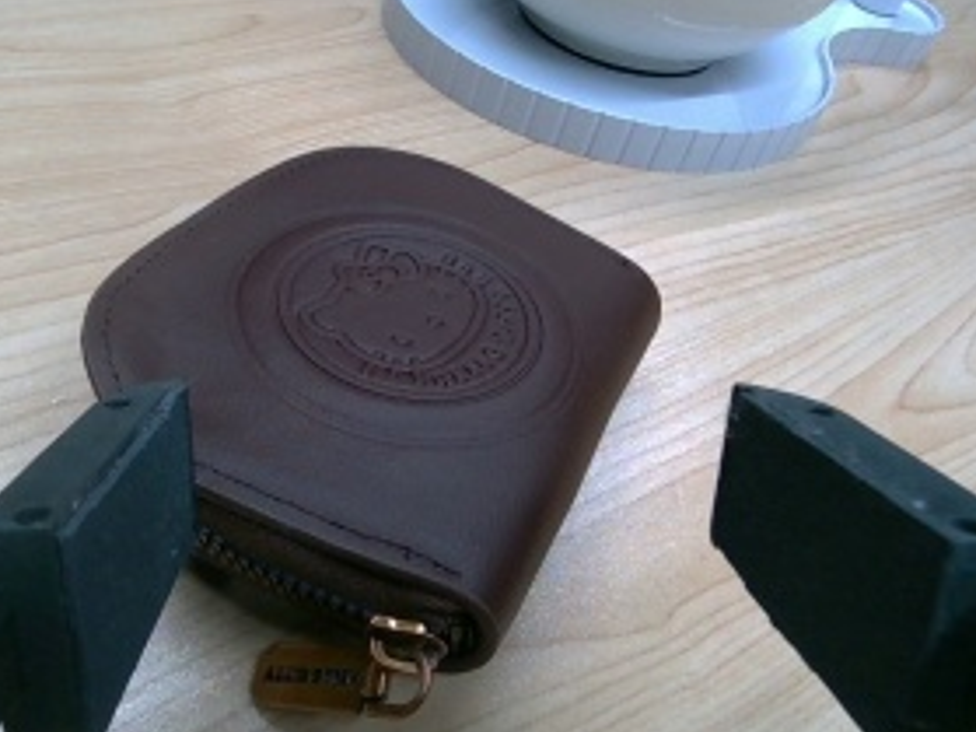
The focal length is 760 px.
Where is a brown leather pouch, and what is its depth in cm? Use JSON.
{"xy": [400, 330], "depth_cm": 13.5}
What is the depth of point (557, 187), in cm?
22.7
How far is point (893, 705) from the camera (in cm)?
6.9
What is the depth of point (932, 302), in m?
0.218
